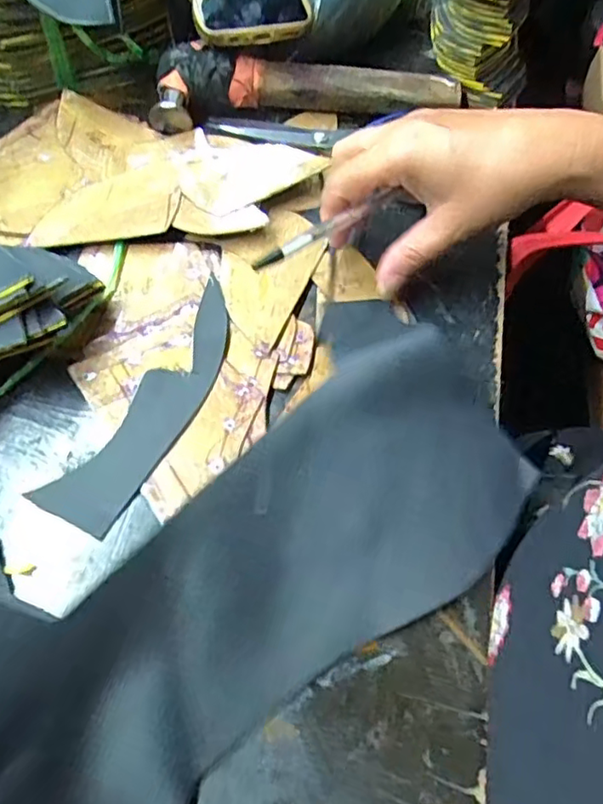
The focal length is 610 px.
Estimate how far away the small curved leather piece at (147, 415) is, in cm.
33.6
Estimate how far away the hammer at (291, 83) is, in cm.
44.3
